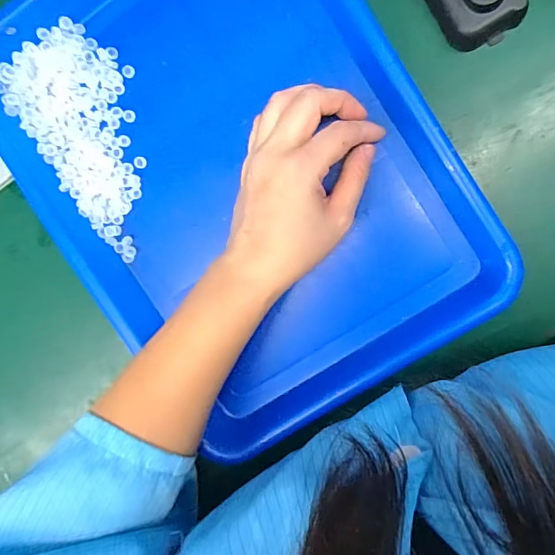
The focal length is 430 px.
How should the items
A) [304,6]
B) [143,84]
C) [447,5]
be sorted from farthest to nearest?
[143,84], [304,6], [447,5]

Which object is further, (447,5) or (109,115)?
(109,115)

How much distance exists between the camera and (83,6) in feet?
0.974

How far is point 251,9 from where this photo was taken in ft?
0.927

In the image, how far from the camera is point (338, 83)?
0.916 feet

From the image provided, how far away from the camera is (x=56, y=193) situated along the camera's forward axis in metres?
0.314

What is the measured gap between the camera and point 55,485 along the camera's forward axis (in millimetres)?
244

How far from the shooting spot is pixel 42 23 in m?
0.300

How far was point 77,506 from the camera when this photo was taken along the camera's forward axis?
0.793 ft

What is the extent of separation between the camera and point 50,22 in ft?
0.983

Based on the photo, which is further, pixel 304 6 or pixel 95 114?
pixel 95 114

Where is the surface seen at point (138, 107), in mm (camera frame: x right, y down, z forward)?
(-93, -118, 305)

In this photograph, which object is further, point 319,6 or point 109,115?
point 109,115

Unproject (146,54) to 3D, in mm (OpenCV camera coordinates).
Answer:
(-86, -152, 297)

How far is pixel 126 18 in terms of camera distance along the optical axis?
298mm

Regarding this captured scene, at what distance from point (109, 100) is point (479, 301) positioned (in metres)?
0.283

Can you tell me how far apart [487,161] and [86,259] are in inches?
10.87

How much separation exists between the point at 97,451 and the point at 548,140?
0.325 meters

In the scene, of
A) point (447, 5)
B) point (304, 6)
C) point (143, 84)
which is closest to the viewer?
point (447, 5)

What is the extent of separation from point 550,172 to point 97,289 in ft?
1.018

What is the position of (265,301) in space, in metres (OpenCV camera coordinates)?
(-0.005, 0.013, 0.261)

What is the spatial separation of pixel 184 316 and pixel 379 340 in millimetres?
132

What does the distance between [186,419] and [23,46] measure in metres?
0.270
